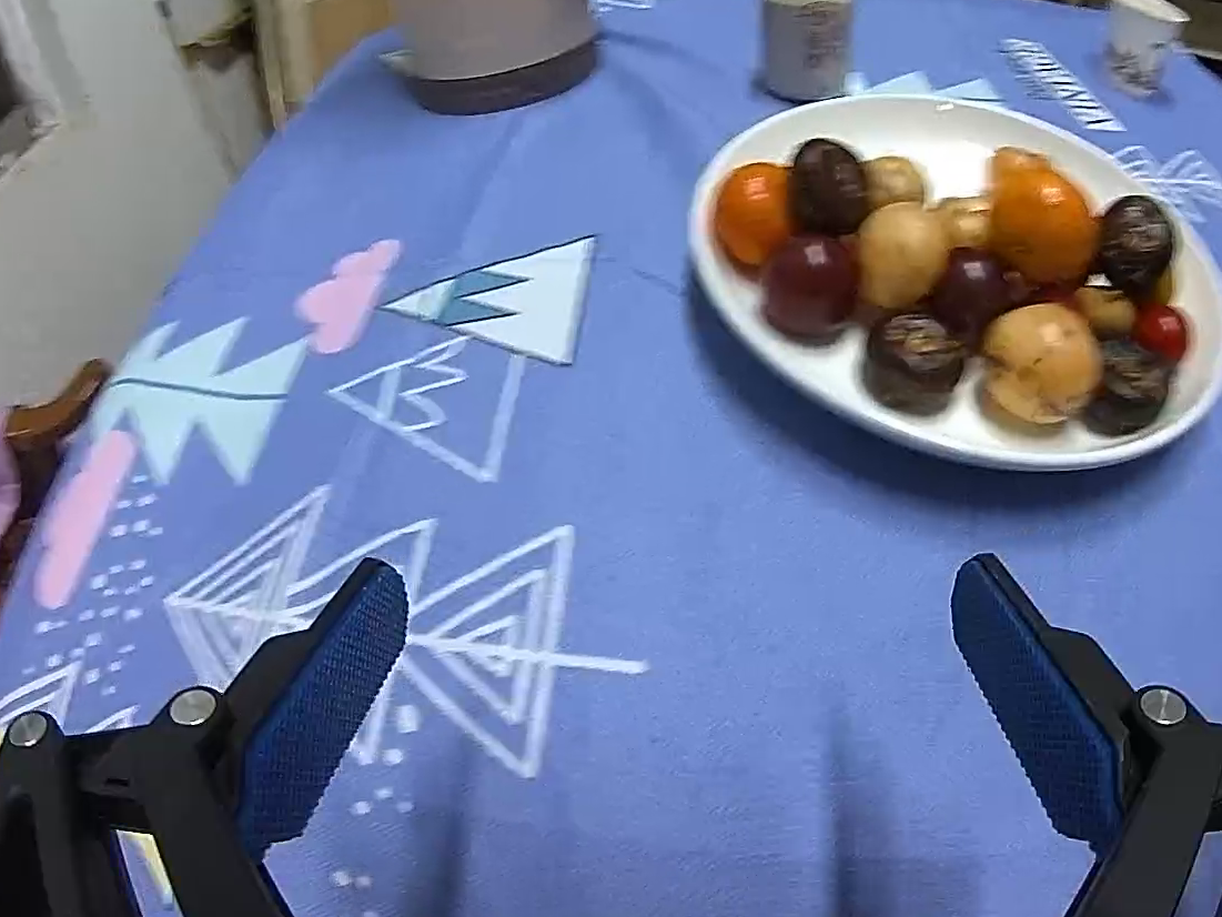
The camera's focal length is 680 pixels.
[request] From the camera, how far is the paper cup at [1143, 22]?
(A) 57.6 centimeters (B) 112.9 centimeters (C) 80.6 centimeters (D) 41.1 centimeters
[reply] (D) 41.1 centimeters
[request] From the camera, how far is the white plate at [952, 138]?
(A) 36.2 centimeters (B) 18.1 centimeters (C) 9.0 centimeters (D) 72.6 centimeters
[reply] (A) 36.2 centimeters
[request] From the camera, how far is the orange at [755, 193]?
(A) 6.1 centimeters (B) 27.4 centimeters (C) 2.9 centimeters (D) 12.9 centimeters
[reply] (B) 27.4 centimeters
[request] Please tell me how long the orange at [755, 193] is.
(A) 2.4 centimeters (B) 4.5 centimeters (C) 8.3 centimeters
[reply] (B) 4.5 centimeters
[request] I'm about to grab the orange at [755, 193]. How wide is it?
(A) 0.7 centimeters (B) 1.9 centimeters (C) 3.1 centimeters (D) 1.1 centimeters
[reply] (C) 3.1 centimeters
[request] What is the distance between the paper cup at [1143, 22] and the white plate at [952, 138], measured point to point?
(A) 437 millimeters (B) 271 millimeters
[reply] (B) 271 millimeters
